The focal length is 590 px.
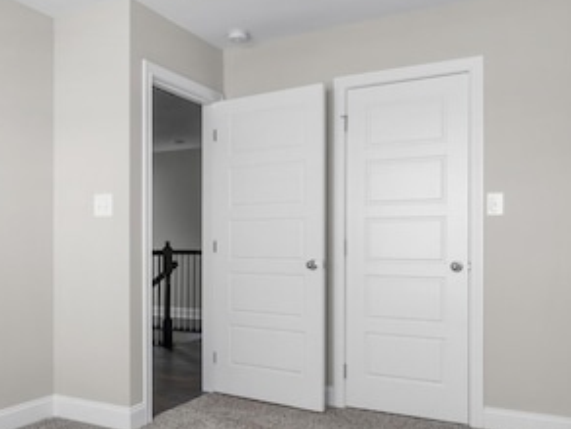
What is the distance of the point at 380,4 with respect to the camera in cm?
369

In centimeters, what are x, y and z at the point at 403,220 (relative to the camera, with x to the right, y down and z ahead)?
(68, 4, 378)

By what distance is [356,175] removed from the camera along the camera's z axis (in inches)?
154

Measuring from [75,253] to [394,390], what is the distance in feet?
6.91

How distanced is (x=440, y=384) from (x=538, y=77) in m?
1.80

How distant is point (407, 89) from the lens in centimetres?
382

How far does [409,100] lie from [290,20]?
889mm

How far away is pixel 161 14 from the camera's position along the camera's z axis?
3.58 meters

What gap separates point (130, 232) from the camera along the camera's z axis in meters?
3.27

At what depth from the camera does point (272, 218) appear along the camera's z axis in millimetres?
3928

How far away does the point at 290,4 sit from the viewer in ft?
11.8

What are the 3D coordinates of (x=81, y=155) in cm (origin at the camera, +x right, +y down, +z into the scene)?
(-123, -35, 340)

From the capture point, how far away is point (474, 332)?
11.8 ft

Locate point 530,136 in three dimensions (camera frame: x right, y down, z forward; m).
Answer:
(1.30, -0.42, 3.56)

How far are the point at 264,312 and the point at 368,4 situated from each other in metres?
1.98

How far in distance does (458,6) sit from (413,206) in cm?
118

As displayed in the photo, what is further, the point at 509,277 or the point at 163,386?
the point at 163,386

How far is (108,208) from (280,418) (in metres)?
1.61

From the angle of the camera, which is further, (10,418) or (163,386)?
(163,386)

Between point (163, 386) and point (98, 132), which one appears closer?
point (98, 132)

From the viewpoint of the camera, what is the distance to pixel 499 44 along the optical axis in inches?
144
